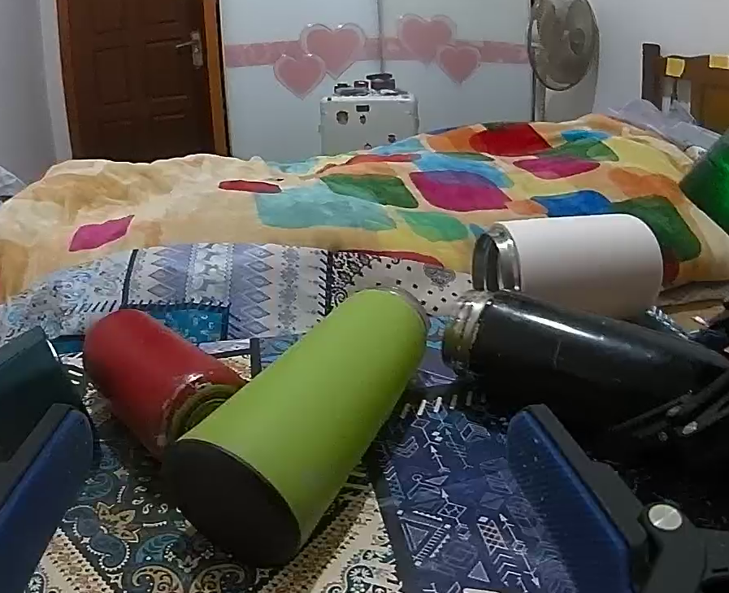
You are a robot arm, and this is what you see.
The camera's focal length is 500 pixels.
Operator: quick q: point <461, 231> under 1.3 m from the cam? Format: JSON
Robot: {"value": true}
Operator: From the camera's point of view, is point <88, 54> or point <494, 275> farther away? Format: JSON
Robot: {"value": "point <88, 54>"}
Operator: Distance, point <235, 563> to point <88, 54>? (Unit: metres) Format: JSON
Robot: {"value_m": 2.858}
Operator: distance from camera to point <235, 563>? (Unit: metres) Format: JSON
Robot: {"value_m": 0.186}
